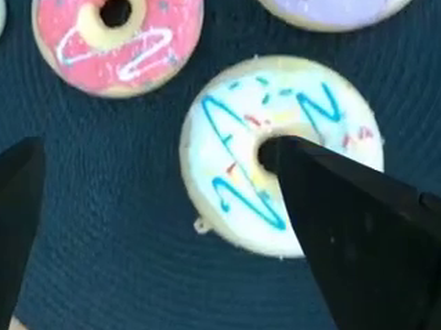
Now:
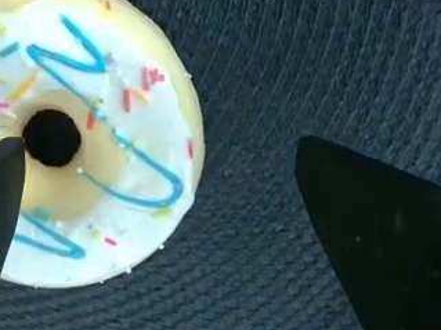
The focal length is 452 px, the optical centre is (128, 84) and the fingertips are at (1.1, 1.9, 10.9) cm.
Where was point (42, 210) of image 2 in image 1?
[266, 192]
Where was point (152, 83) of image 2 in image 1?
[365, 137]
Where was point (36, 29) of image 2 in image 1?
[305, 85]
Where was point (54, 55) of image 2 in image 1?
[311, 103]
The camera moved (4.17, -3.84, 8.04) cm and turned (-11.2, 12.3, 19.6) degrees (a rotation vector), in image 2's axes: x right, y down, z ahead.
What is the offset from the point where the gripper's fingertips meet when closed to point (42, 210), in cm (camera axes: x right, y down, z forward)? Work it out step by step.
Match in image 1: (266, 192)
Lens distortion: small
Corrected for the turn = (266, 192) rotated by (11.2, -12.3, -19.6) degrees = (177, 67)
Shift in y = 67 - 210 = -143 px
Pixels from centre = 67 - 84 = -17 px
Depth = (focal length * move down - pixels from centre * move ahead) / shift = (452 * (-3.84) - (-17) * 8.04) / (-143) = (-1735.68 - (-136.68)) / (-143) = -1599 / (-143) = 11.2 cm
Right of the camera = (x - centre x) * depth / focal length = (42 - 128) * 11.2 / 452 = -2.1 cm
Down from the camera = (y - centre y) * depth / focal length = (210 - 84) * 11.2 / 452 = 3.1 cm
From the fingertips = (right, down, depth) - fingertips = (-2.1, 3.1, 11.2) - (1.1, 1.9, 10.9) = (-3.2, 1.2, 0.3) cm
Between the fingers? maybe
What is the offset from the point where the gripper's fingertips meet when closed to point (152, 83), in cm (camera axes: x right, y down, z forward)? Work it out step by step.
Match in image 1: (365, 137)
Lens distortion: small
Corrected for the turn = (365, 137) rotated by (11.2, -12.3, -19.6) degrees = (245, -12)
Shift in y = -12 - 83 = -95 px
Pixels from centre = -12 - 84 = -96 px
Depth = (focal length * move down - pixels from centre * move ahead) / shift = (452 * (-3.84) - (-96) * 8.04) / (-95) = (-1735.68 - (-771.84)) / (-95) = -963.84 / (-95) = 10.1 cm
Right of the camera = (x - centre x) * depth / focal length = (152 - 128) * 10.1 / 452 = 0.5 cm
Down from the camera = (y - centre y) * depth / focal length = (83 - 84) * 10.1 / 452 = 0.0 cm
From the fingertips = (right, down, depth) - fingertips = (0.5, 0.0, 10.1) - (1.1, 1.9, 10.9) = (-0.6, -1.9, -0.8) cm
Between the fingers? no
